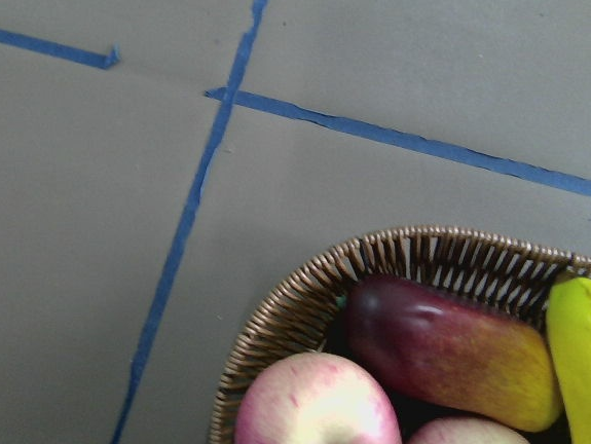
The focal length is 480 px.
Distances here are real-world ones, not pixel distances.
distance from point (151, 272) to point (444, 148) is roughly 209 mm
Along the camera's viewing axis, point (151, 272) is 318 mm out.
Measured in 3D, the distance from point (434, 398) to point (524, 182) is 148 mm.
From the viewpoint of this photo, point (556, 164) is 298 mm away.
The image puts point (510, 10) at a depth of 311 mm.
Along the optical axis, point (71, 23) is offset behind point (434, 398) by 107 mm.
